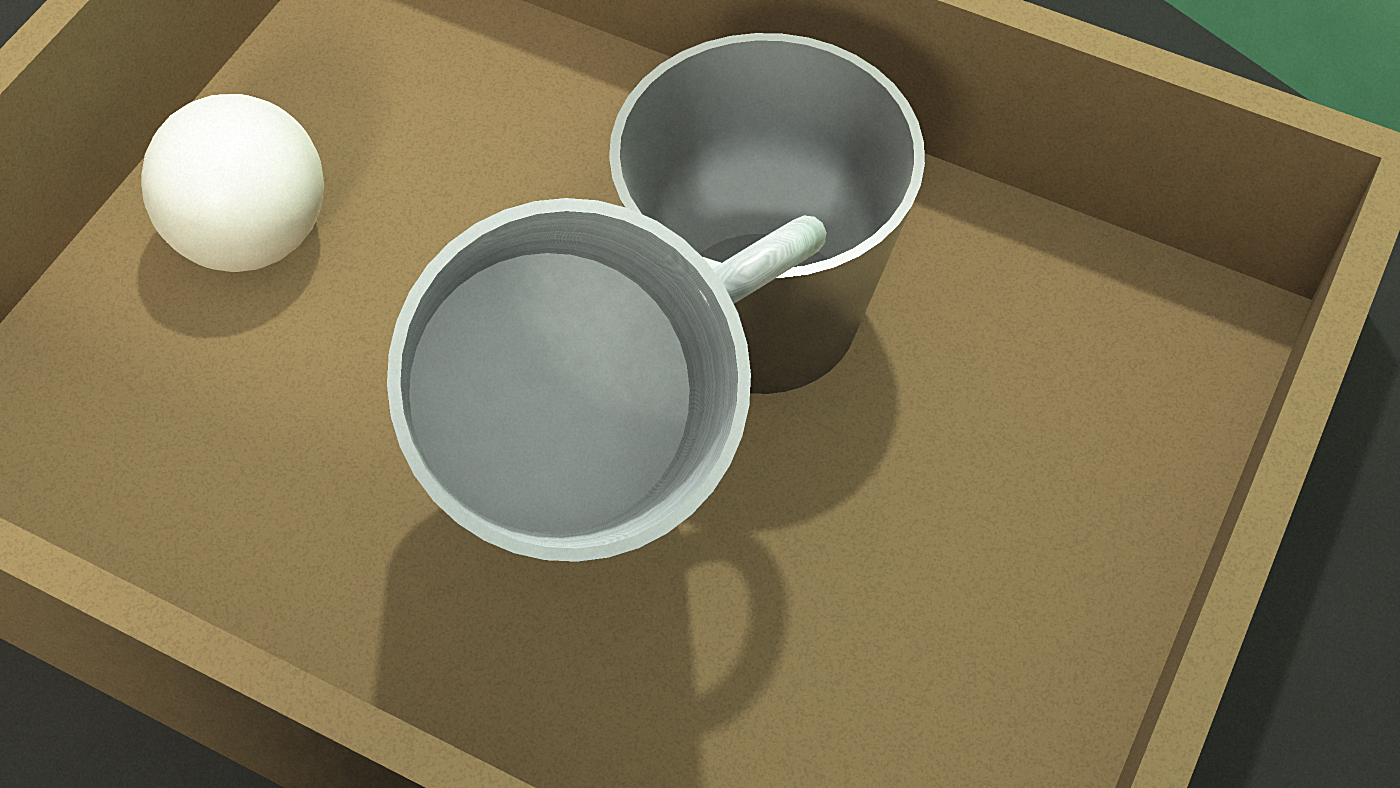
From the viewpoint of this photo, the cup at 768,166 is 56.8 cm away.
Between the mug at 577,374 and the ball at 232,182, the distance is 13.5 cm.
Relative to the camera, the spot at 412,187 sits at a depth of 60.7 cm.
